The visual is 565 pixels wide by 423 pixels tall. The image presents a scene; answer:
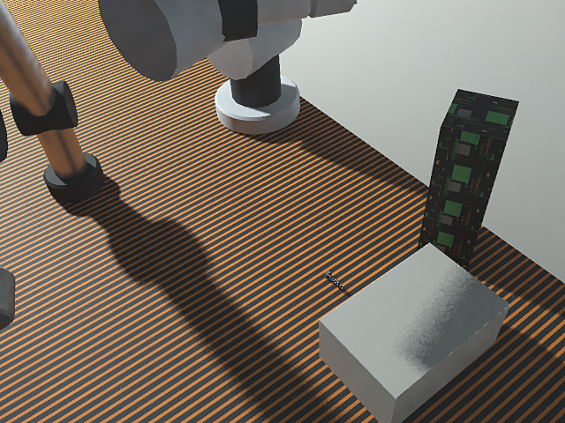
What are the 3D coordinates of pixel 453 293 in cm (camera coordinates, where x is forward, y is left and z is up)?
(57.5, -17.8, -8.5)

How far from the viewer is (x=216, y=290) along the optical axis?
68.7 centimetres

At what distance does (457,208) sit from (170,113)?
537 mm

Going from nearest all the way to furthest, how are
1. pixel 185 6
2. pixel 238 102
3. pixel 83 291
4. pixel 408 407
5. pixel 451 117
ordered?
pixel 185 6
pixel 408 407
pixel 451 117
pixel 83 291
pixel 238 102

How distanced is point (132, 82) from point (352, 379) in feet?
2.357

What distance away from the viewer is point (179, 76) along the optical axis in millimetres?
1039

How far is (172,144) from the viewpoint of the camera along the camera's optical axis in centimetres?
89.5

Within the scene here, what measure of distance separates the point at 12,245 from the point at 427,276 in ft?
1.814

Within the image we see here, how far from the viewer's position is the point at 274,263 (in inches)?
28.04

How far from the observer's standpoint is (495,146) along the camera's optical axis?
21.97 inches

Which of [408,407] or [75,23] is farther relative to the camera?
[75,23]

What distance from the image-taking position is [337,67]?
4.596 ft

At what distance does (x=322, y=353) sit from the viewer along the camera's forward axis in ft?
1.970

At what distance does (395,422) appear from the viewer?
54.3 cm

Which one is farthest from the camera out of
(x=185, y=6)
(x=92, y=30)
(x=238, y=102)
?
(x=92, y=30)

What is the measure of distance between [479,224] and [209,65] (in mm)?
635

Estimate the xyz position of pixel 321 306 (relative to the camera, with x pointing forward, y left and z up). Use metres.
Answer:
(0.662, -0.047, -0.114)

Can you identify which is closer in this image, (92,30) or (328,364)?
(328,364)

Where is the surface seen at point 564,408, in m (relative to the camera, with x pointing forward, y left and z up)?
(0.561, -0.287, -0.201)

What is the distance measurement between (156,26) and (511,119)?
0.367 m

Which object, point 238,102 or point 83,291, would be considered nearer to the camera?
point 83,291

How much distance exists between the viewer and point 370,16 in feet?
3.982

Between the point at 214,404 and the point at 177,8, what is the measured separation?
397 mm
